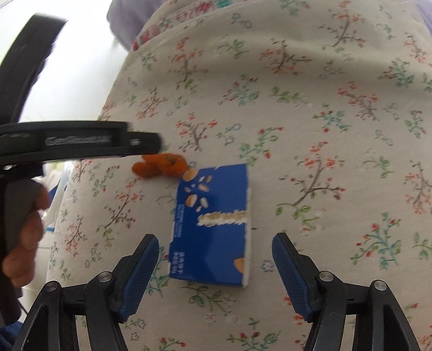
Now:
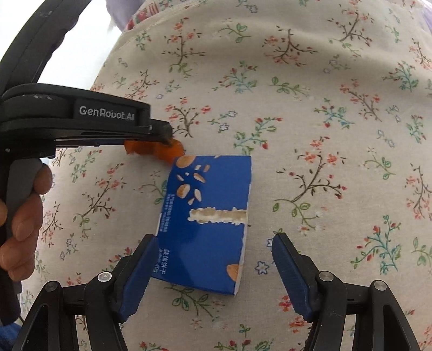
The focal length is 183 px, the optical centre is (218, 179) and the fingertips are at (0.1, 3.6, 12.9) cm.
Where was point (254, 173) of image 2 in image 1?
[258, 181]
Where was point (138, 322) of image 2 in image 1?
[158, 320]
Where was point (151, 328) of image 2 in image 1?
[170, 325]
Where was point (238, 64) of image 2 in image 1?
[240, 77]
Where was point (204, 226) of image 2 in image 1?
[211, 229]
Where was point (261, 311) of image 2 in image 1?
[268, 305]
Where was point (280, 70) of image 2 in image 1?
[279, 80]
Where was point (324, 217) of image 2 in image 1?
[324, 218]
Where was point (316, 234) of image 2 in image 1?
[317, 234]
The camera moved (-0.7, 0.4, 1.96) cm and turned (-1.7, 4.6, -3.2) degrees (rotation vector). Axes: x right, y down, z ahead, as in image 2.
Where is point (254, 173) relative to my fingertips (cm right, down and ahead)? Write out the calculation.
Match in image 1: (258, 181)
Lens distortion: small
Corrected for the turn = (258, 181) rotated by (1.7, -4.6, 3.2) degrees = (243, 177)
Parallax in x = 243 − 254 = -11 px
Pixels from centre = 243 − 218 = 25 px
Depth = (focal length × move right − pixels from centre × move ahead) / parallax = (183 × (-0.7) − 25 × 1.96) / (-11) = (-128.1 − 49) / (-11) = -177.1 / (-11) = 16.1 cm
Right of the camera = (x − centre x) × depth / focal length = (254 − 218) × 16.1 / 183 = 3.2 cm
Down from the camera = (y − centre y) × depth / focal length = (173 − 179) × 16.1 / 183 = -0.5 cm
Offset = (right, down, depth) − fingertips = (3.2, -0.5, 16.1) − (0.1, 3.6, 12.9) = (3.1, -4.1, 3.2) cm
Would the fingertips close on that exact spot? no
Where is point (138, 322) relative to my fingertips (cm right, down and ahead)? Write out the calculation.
Match in image 1: (158, 320)
Lens distortion: too large to triangulate
Estimated depth ≈ 12.1 cm
Right of the camera ≈ -7.7 cm
Down from the camera ≈ 13.6 cm
Offset = (right, down, depth) − fingertips = (-7.7, 13.6, 12.1) − (0.1, 3.6, 12.9) = (-7.8, 10.0, -0.8) cm
Would the fingertips close on that exact spot? no
